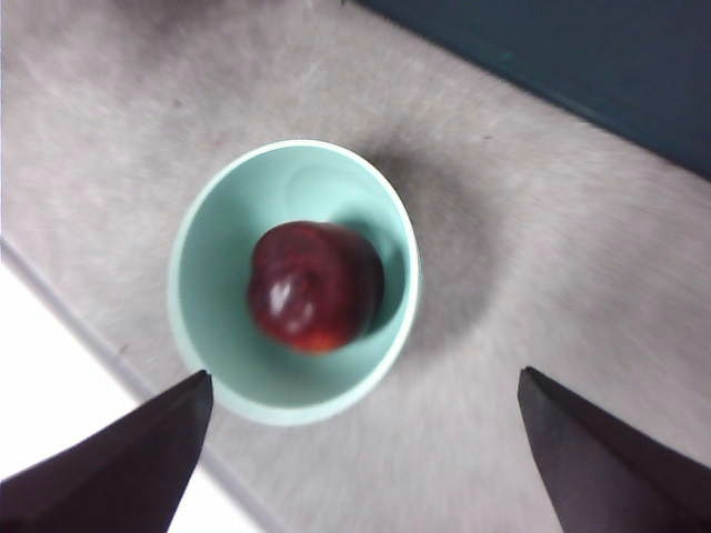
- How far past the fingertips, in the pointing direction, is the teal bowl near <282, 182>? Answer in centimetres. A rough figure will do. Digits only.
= 15
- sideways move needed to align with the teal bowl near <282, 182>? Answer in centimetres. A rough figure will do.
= left by 4
